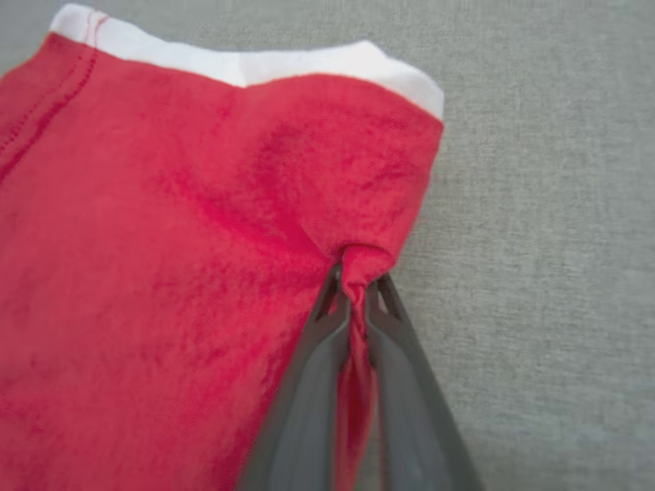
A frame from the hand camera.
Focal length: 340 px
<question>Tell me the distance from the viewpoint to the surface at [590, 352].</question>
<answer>10.1 centimeters from the camera.</answer>
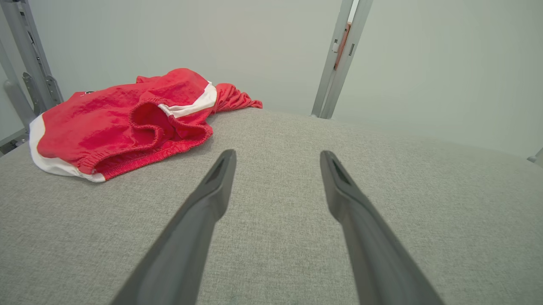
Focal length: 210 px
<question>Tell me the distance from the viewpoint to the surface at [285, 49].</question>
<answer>66.5 centimeters from the camera.</answer>
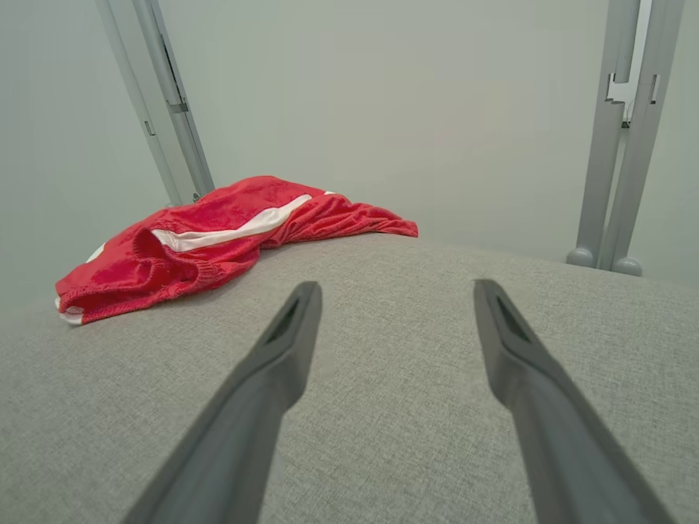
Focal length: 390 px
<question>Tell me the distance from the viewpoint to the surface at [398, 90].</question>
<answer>68.3 centimeters from the camera.</answer>
